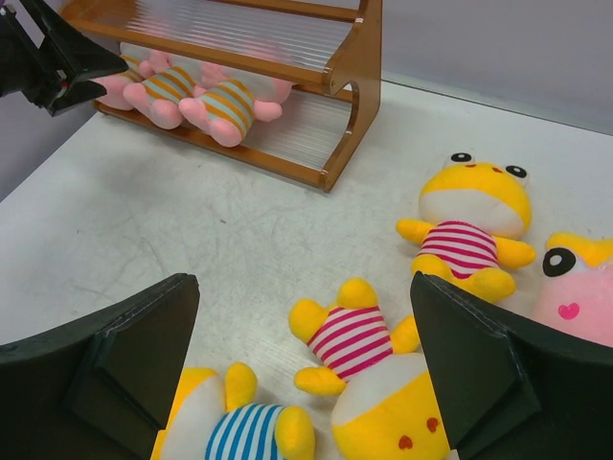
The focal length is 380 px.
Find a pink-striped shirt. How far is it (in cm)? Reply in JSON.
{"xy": [351, 340], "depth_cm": 35.6}
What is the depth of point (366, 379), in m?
0.334
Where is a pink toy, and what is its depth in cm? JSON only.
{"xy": [576, 301], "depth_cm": 28.8}
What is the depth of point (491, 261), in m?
0.383
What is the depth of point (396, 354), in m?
0.356
